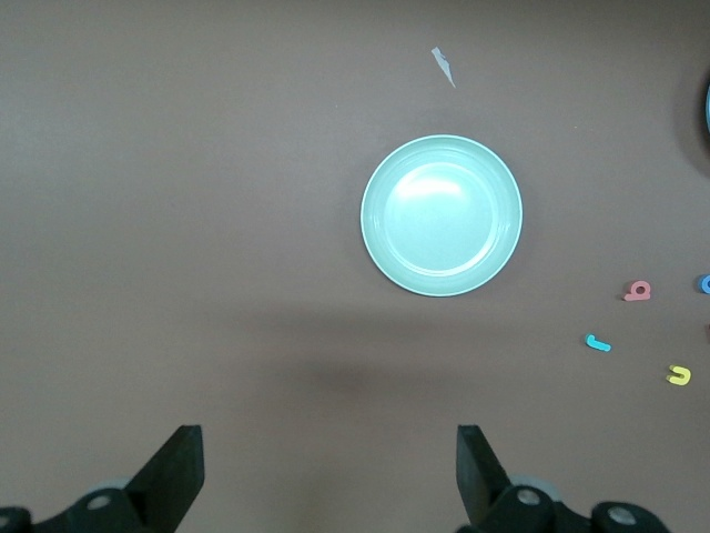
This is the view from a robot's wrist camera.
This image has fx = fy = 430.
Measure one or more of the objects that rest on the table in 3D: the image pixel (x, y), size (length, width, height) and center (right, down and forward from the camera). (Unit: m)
- turquoise plate: [442, 215]; [0.193, 0.193, 0.021]; [0.107, -0.062, 0.542] m

